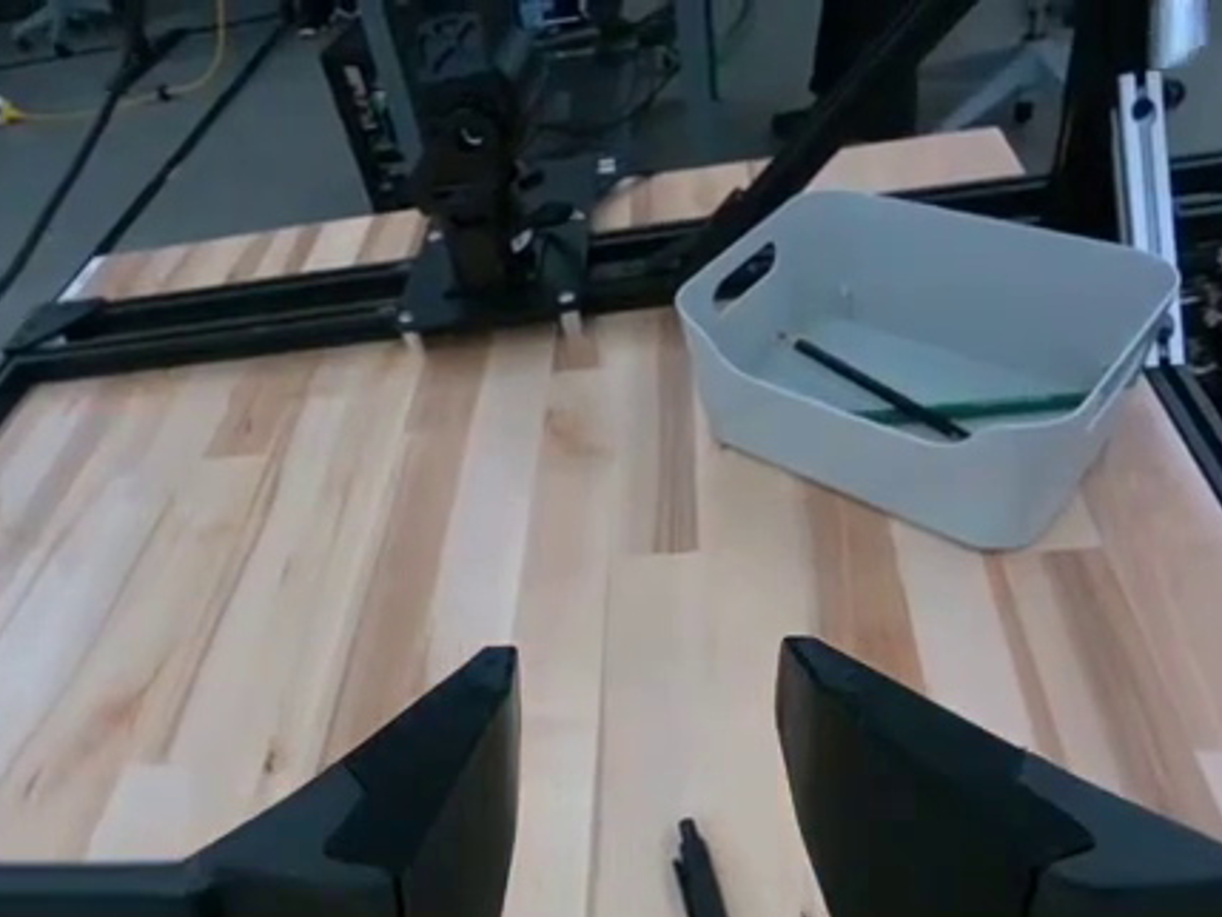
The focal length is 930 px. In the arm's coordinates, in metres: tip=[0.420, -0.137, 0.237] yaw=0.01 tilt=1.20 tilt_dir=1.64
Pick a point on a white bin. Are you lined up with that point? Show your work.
White bin: pixel (995, 314)
Spot straight below the gripper: below the picture
Offset right in the picture ≈ 0.191 m
Offset up in the picture ≈ 0.359 m
Picture right, in the arm's axes = (cos(yaw), sin(yaw)) = (cos(0.01), sin(0.01)) = (1.000, 0.010)
Picture up, in the arm's axes = (-sin(yaw), cos(yaw)) = (-0.010, 1.000)
Move = offset right · picture right + offset up · picture up = 0.191 · (1.000, 0.010) + 0.359 · (-0.010, 1.000) = (0.187, 0.361) m
New position = tip + move = (0.420, -0.137) + (0.187, 0.361) = (0.607, 0.224) m
Distance to move = √(0.187² + 0.361²) = 0.407 m
Lined up (within 0.02 m)? 0.407 ≥ 0.02, so no
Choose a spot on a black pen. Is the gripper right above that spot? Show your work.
Black pen: pixel (705, 909)
Spot straight below the gripper: below the picture
Offset right in the picture ≈ 0.005 m
Offset up in the picture ≈ 0.083 m
Picture right, in the arm's axes = (cos(yaw), sin(yaw)) = (cos(0.01), sin(0.01)) = (1.000, 0.010)
Picture up, in the arm's axes = (-sin(yaw), cos(yaw)) = (-0.010, 1.000)
Move = offset right · picture right + offset up · picture up = 0.005 · (1.000, 0.010) + 0.083 · (-0.010, 1.000) = (0.004, 0.083) m
New position = tip + move = (0.420, -0.137) + (0.004, 0.083) = (0.424, -0.054) m
Distance to move = √(0.004² + 0.083²) = 0.083 m
Lined up (within 0.02 m)? 0.083 ≥ 0.02, so no
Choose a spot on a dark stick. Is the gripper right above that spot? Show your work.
Dark stick: pixel (813, 351)
Spot straight below the gripper: below the picture
Offset right in the picture ≈ 0.102 m
Offset up in the picture ≈ 0.380 m
Picture right, in the arm's axes = (cos(yaw), sin(yaw)) = (cos(0.01), sin(0.01)) = (1.000, 0.010)
Picture up, in the arm's axes = (-sin(yaw), cos(yaw)) = (-0.010, 1.000)
Move = offset right · picture right + offset up · picture up = 0.102 · (1.000, 0.010) + 0.380 · (-0.010, 1.000) = (0.098, 0.381) m
New position = tip + move = (0.420, -0.137) + (0.098, 0.381) = (0.518, 0.244) m
Distance to move = √(0.098² + 0.381²) = 0.393 m
Lined up (within 0.02 m)? 0.393 ≥ 0.02, so no
